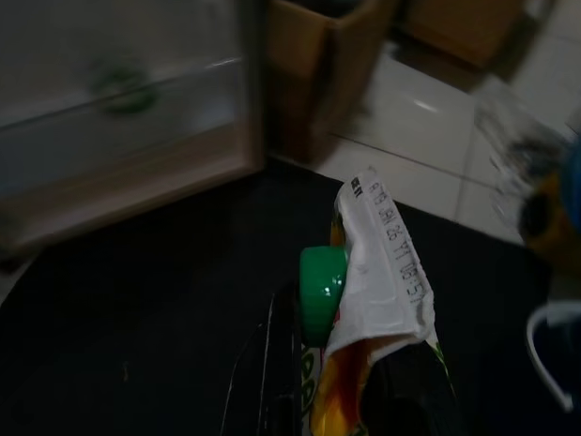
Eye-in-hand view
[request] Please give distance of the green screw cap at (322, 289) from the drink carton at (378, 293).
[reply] 1.7 cm
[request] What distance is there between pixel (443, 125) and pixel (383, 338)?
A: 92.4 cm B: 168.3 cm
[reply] A
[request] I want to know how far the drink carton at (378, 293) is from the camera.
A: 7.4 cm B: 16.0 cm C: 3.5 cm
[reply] A
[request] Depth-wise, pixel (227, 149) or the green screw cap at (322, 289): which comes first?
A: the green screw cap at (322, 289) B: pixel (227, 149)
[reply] A
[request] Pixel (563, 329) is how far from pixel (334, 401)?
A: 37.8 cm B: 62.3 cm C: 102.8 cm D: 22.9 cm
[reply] B
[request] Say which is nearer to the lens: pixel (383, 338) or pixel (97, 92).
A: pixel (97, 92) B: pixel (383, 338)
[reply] B
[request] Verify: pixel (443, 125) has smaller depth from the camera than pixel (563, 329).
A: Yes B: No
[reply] B
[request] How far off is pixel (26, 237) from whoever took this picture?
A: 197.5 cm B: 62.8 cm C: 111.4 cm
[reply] B
